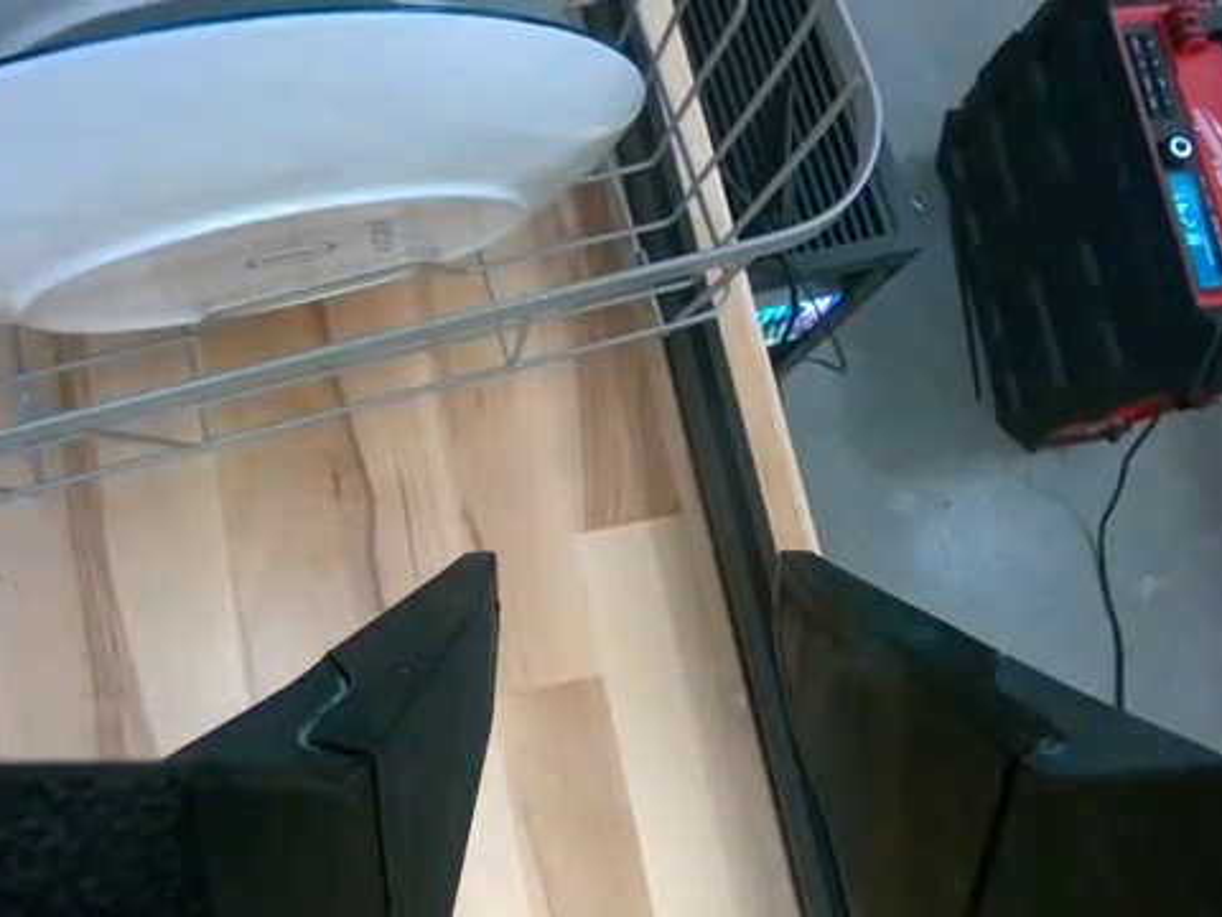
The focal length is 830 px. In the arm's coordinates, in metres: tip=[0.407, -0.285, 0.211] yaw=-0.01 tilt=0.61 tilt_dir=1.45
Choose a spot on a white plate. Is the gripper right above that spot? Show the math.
White plate: pixel (210, 141)
Spot straight below the gripper: (569, 638)
Error right in the image ≈ -0.078 m
Error up in the image ≈ 0.085 m
Image right, in the arm's axes = (cos(yaw), sin(yaw)) = (cos(-0.01), sin(-0.01)) = (1.000, -0.010)
Image up, in the arm's axes = (-sin(yaw), cos(yaw)) = (0.010, 1.000)
Move = error right * image right + error up * image up = -0.078 * (1.000, -0.010) + 0.085 * (0.010, 1.000) = (-0.077, 0.086) m
Target = tip + move = (0.407, -0.285) + (-0.077, 0.086) = (0.330, -0.199) m
Length of the move = sqrt((-0.077)^2 + 0.086^2) = 0.115 m
Lined up (within 0.02 m)? 0.115 >= 0.02, so no
